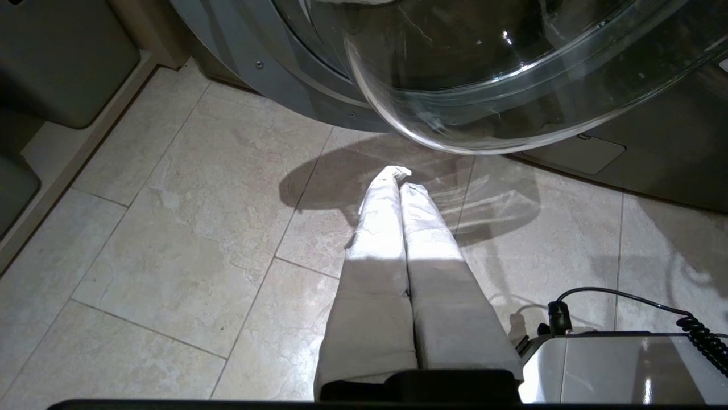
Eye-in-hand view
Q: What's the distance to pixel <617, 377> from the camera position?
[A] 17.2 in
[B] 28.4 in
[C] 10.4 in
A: A
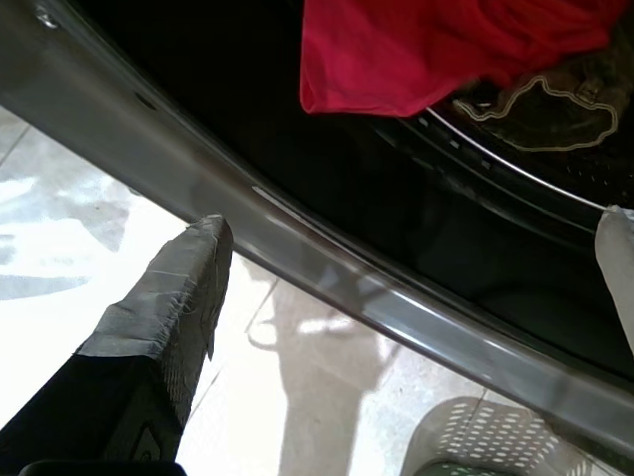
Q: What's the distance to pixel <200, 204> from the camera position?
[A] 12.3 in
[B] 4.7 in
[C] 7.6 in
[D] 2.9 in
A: A
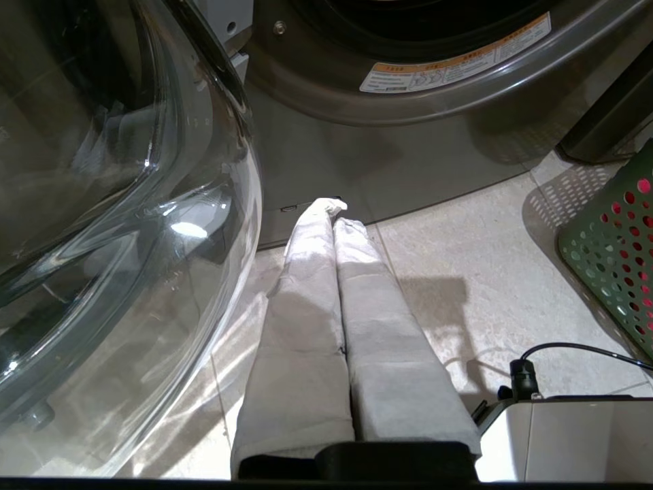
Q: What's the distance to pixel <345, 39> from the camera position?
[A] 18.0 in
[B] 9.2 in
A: A
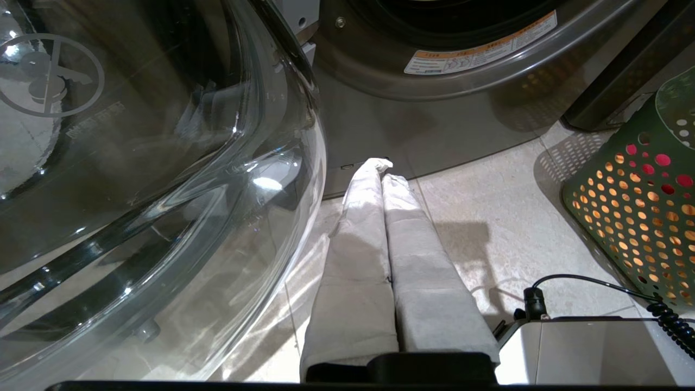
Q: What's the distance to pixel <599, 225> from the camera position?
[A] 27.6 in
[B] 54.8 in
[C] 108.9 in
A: A
